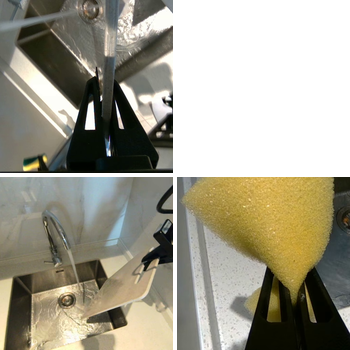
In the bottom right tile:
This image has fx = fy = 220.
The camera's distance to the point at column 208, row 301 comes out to 32cm.
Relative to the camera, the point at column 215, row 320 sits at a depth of 33cm.
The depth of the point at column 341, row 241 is 50cm.
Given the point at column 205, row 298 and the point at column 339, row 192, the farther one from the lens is the point at column 339, row 192.
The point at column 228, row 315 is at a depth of 34cm.
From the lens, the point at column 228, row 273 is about 37cm away.
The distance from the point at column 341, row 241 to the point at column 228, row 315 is 31cm.
